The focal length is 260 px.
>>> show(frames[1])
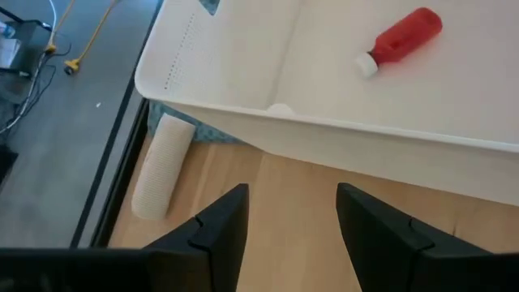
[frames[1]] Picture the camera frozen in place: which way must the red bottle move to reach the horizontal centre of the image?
left
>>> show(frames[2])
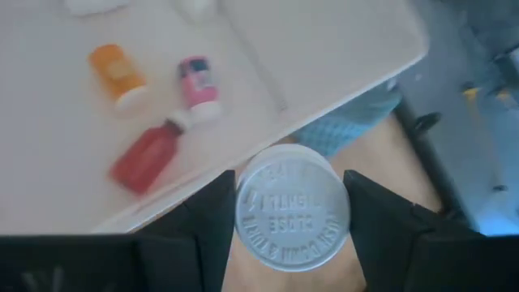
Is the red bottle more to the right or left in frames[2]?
left
